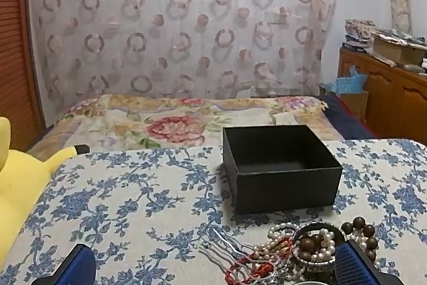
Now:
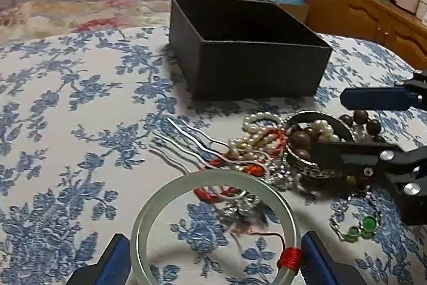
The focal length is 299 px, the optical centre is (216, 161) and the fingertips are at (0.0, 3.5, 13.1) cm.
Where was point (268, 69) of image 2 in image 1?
[291, 189]
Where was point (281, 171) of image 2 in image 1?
[284, 268]
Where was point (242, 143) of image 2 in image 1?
[263, 247]
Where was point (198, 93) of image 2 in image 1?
[238, 209]
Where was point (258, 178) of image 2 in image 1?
[268, 273]
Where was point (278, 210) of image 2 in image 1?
out of view
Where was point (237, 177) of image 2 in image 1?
[254, 272]
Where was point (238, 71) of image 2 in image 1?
[266, 194]
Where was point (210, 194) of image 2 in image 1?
[235, 281]
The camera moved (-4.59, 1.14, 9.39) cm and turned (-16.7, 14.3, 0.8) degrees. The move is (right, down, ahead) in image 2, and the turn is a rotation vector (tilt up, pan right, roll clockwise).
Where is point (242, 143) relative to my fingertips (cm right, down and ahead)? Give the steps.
Match in image 1: (263, 247)
Lens distortion: small
Without the rotation = (263, 247) rotated by (16.7, -14.3, -0.8) degrees = (188, 157)
Parallax in x = 188 − 242 = -54 px
Pixels from centre = 188 − 216 = -28 px
Depth = (focal length × move right − pixels from centre × move ahead) ÷ parallax = (299 × (-4.59) − (-28) × 9.39) ÷ (-54) = (-1372.41 − (-262.92)) ÷ (-54) = -1109.49 ÷ (-54) = 20.5 cm
Right of the camera = (x − centre x) × depth ÷ focal length = (242 − 216) × 20.5 ÷ 299 = 1.8 cm
Down from the camera = (y − centre y) × depth ÷ focal length = (143 − 161) × 20.5 ÷ 299 = -1.2 cm
Offset = (right, down, depth) − fingertips = (1.8, -1.2, 20.5) − (0.0, 3.5, 13.1) = (1.8, -4.7, 7.4) cm
If I closed now, would that point be between the fingertips? no
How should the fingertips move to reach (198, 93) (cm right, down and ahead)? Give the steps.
Match in image 1: (238, 209)
Lens distortion: small
Without the rotation = (238, 209) rotated by (16.7, -14.3, -0.8) degrees = (162, 121)
Parallax in x = 162 − 198 = -36 px
Pixels from centre = 162 − 216 = -54 px
Depth = (focal length × move right − pixels from centre × move ahead) ÷ parallax = (299 × (-4.59) − (-54) × 9.39) ÷ (-36) = (-1372.41 − (-507.06)) ÷ (-36) = -865.35 ÷ (-36) = 24.0 cm
Right of the camera = (x − centre x) × depth ÷ focal length = (198 − 216) × 24.0 ÷ 299 = -1.4 cm
Down from the camera = (y − centre y) × depth ÷ focal length = (93 − 161) × 24.0 ÷ 299 = -5.5 cm
Offset = (right, down, depth) − fingertips = (-1.4, -5.5, 24.0) − (0.0, 3.5, 13.1) = (-1.4, -9.0, 10.9) cm
If I closed now, would that point be between the fingertips? no
